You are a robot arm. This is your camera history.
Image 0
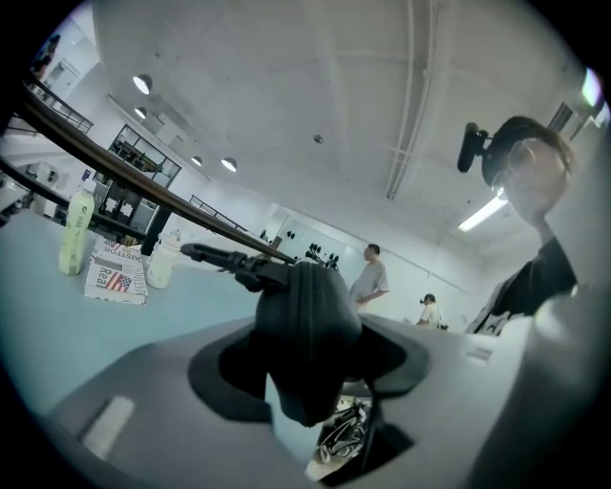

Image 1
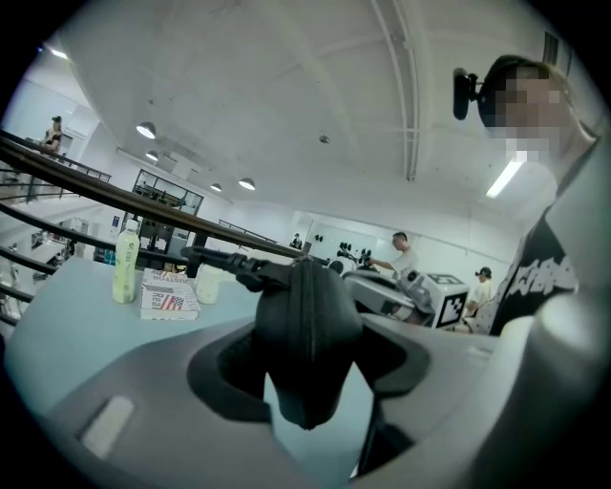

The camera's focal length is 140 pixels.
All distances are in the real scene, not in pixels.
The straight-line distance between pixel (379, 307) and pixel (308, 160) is 460 centimeters.
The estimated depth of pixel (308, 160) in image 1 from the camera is 398 centimeters.
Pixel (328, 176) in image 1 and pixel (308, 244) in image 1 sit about 212 centimeters from each other.
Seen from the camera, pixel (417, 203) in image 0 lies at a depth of 297 centimeters.
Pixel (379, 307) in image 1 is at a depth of 18 centimeters.
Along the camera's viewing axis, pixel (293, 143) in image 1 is 339 centimeters out.
